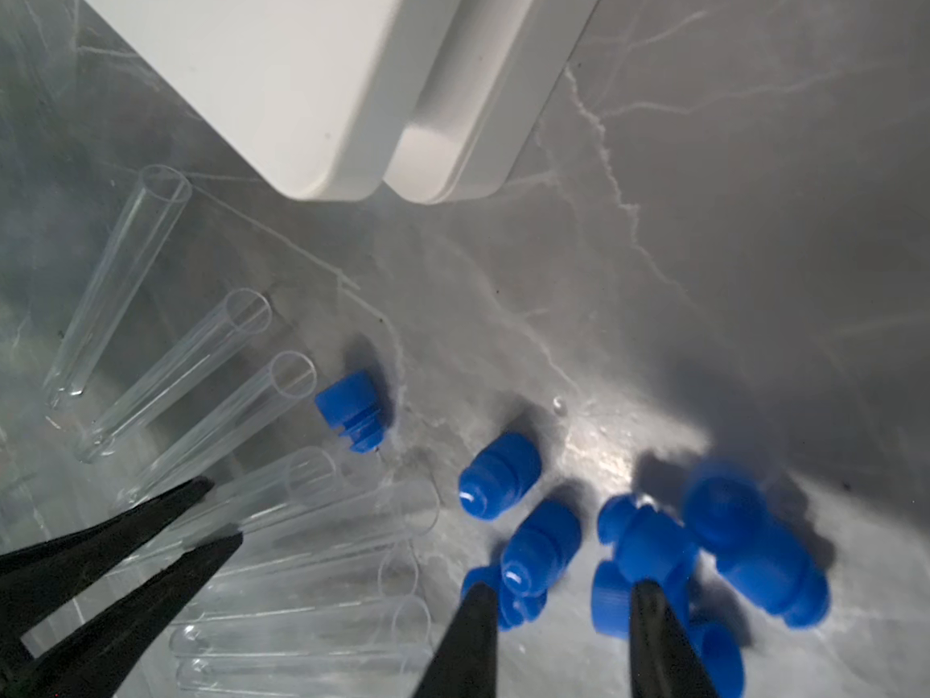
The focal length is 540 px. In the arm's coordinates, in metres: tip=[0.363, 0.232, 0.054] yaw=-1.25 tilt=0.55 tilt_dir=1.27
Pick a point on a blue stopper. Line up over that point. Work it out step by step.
Blue stopper: pixel (503, 472)
Spot straight below the gripper: (618, 515)
Error right in the picture ≈ -0.027 m
Error up in the picture ≈ 0.007 m
Picture right, in the arm's axes = (cos(yaw), sin(yaw)) = (cos(-1.25), sin(-1.25)) = (0.315, -0.949)
Picture up, in the arm's axes = (-sin(yaw), cos(yaw)) = (0.949, 0.315)
Move = error right × picture right + error up × picture up = -0.027 × (0.315, -0.949) + 0.007 × (0.949, 0.315) = (-0.002, 0.028) m
Goal = tip + move = (0.363, 0.232) + (-0.002, 0.028) = (0.361, 0.260) m
Length of the move = √((-0.002)² + 0.028²) = 0.028 m
Lined up to begin with (within 0.02 m)? 0.028 ≥ 0.02, so no
